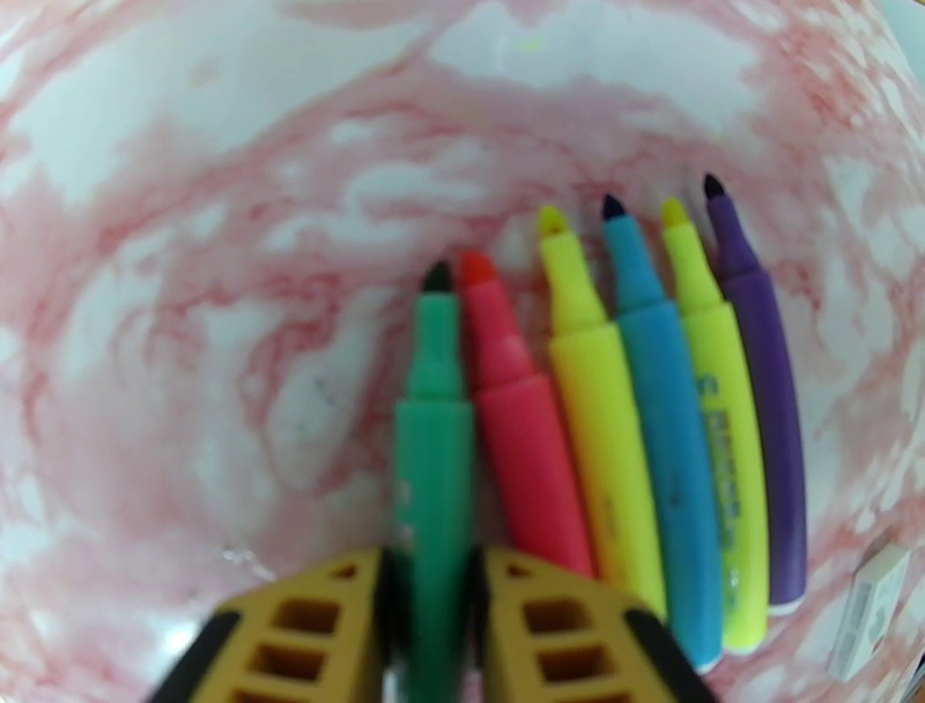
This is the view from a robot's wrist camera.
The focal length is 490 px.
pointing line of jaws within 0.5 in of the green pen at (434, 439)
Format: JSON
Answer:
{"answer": false}
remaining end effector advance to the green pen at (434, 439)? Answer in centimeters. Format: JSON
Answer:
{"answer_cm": 0.6}
